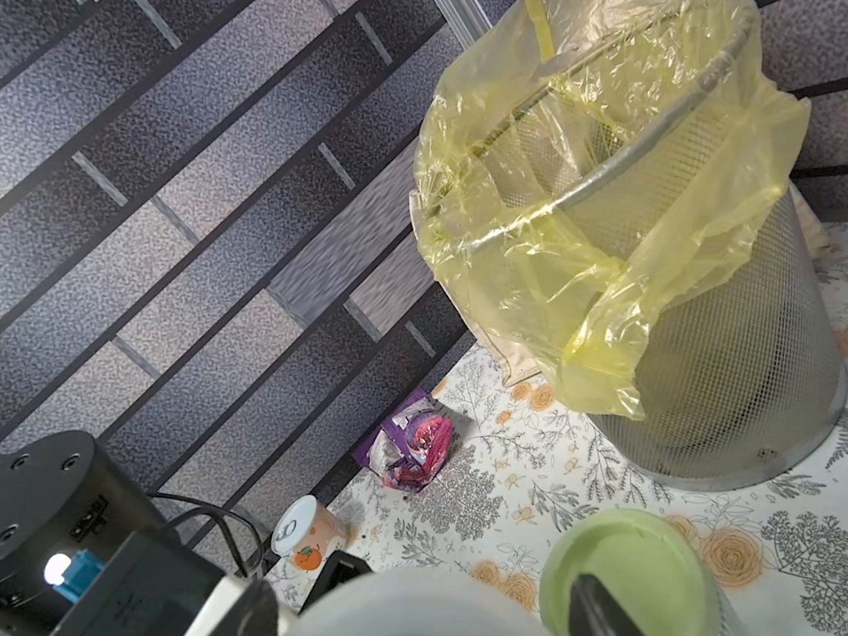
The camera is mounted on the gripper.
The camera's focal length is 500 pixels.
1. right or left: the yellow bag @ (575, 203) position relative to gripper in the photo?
right
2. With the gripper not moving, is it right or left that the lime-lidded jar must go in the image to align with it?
left
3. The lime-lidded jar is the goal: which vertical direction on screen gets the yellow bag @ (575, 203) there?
down
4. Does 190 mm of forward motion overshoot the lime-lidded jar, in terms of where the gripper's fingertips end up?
Yes
